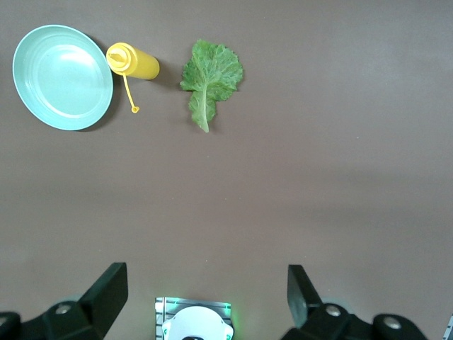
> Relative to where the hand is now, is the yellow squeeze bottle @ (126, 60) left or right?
From what I can see, left.
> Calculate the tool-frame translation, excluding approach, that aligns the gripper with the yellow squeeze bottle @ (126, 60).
Shift 14.0 cm to the left and 19.6 cm up.
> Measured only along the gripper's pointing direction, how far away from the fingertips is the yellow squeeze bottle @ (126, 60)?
Roughly 27.2 cm.
